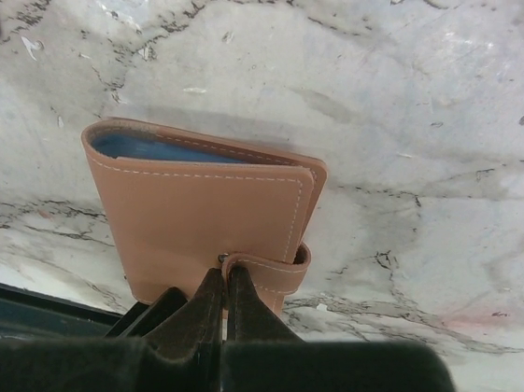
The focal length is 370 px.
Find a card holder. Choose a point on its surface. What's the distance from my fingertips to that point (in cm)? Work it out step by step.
Where the fingertips would meet: pixel (230, 274), depth ≈ 14.9 cm
Card holder: pixel (196, 203), depth ≈ 12.0 cm
Forward = object depth − fingertip depth = 12.0 − 14.9 = -2.9 cm
Right of the fingertips ≈ -1.0 cm
Down from the fingertips ≈ -2.7 cm
Total distance = √(forward² + right² + down²) = √((-2.9)² + (-1.0)² + (-2.7)²) = 4.1 cm
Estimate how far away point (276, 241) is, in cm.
13.1
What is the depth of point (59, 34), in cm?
10.2
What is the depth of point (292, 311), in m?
0.201
